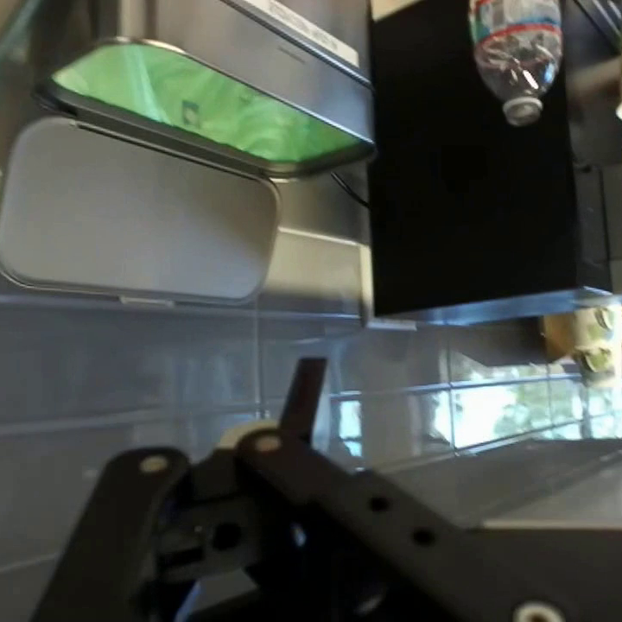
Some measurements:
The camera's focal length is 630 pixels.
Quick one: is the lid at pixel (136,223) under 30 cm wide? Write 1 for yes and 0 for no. 1
